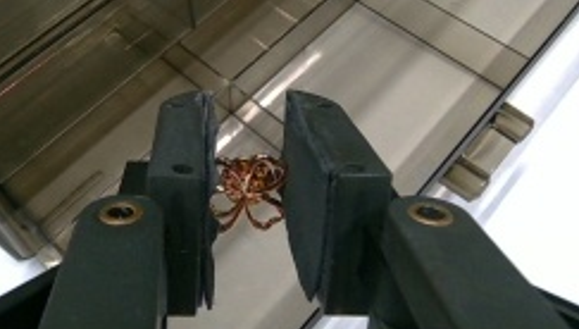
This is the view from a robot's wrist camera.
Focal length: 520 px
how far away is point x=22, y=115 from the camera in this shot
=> 5 in
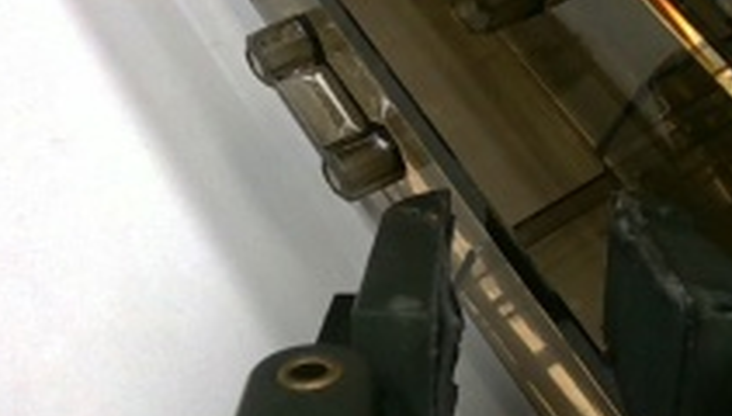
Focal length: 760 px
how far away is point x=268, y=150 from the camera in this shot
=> 6 in
